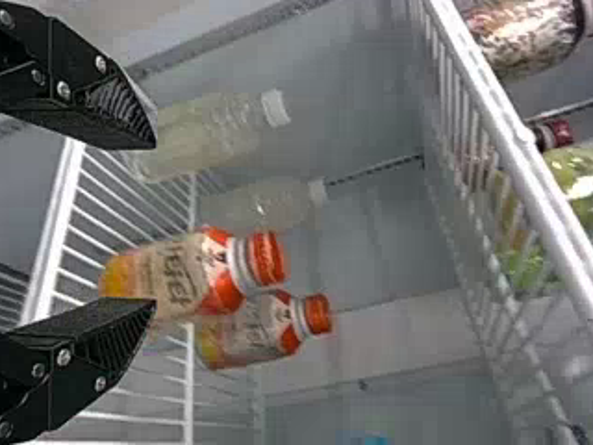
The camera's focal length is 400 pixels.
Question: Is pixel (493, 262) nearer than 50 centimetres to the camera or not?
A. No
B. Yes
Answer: B.

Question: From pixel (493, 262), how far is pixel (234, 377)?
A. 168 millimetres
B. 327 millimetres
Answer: B.

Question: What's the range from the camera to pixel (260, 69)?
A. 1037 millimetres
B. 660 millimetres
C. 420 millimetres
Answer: C.

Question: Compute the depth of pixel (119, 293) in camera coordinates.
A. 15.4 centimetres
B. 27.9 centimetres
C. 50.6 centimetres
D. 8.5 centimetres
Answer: B.

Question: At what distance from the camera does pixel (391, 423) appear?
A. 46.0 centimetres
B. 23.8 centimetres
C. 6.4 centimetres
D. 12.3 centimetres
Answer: A.

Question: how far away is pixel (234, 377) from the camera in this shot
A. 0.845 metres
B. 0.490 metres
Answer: B.

